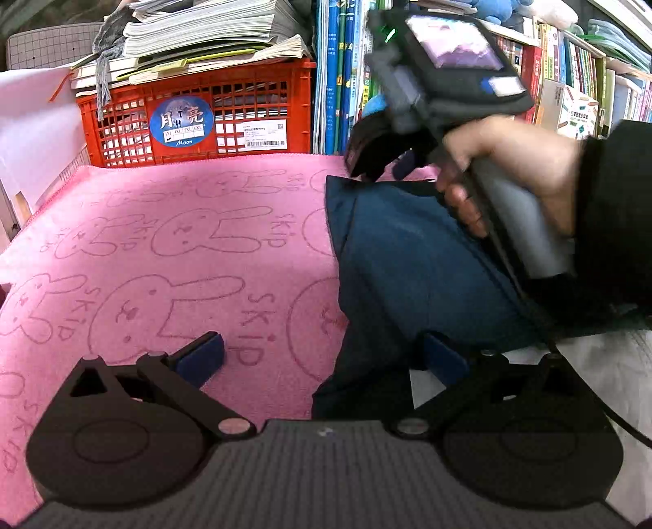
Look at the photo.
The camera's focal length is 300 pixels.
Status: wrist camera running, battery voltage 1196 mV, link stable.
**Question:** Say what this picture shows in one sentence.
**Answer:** A hand holds a black handheld device with a small screen above dark blue fabric, beside a pink rabbit-patterned cloth, with a red basket of papers and rows of books behind.

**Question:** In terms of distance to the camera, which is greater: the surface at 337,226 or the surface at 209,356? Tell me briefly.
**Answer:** The surface at 337,226 is further away.

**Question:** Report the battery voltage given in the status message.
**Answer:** 1196 mV

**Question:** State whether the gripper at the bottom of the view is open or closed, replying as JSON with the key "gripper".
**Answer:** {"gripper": "open"}

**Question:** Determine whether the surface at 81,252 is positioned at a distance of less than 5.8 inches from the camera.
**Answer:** nope

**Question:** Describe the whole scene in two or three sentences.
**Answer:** A pink cloth printed with rabbit drawings covers the left side of the surface, and dark blue fabric lies to its right. Behind them are a red plastic basket piled with papers and many upright books. A hand in a dark sleeve reaches in from the right holding a black device with a screen, and black gripper jaws fill the bottom of the view.

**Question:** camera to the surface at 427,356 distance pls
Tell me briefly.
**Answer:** Its depth is about 4.9 inches.

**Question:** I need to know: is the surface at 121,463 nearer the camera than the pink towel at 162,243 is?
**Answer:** yep

